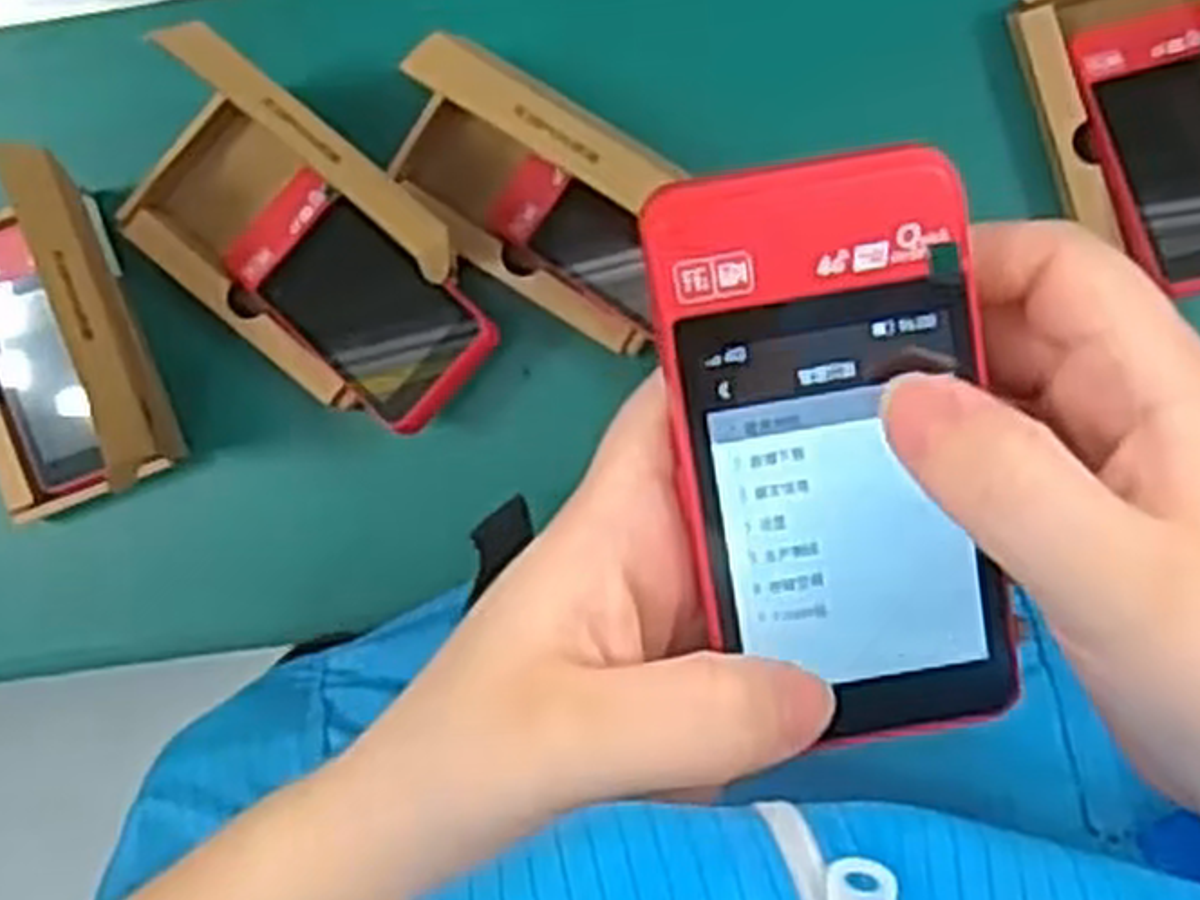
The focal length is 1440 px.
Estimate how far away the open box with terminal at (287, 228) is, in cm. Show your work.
Edge pixels: (157, 44), (495, 325)
Physical size ≈ 18.7 cm
Size in pixels = √((495 − 157)² + (325 − 44)²) = 440 px
Depth = focal length × physical size ÷ size in pixels = 1440 × 18.7 ÷ 440 = 61.2 cm
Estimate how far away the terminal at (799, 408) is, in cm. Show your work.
Edge pixels: (795, 162), (886, 737)
Physical size ≈ 11.6 cm
Size in pixels = √((886 − 795)² + (737 − 162)²) = 582 px
Depth = focal length × physical size ÷ size in pixels = 1440 × 11.6 ÷ 582 = 28.7 cm
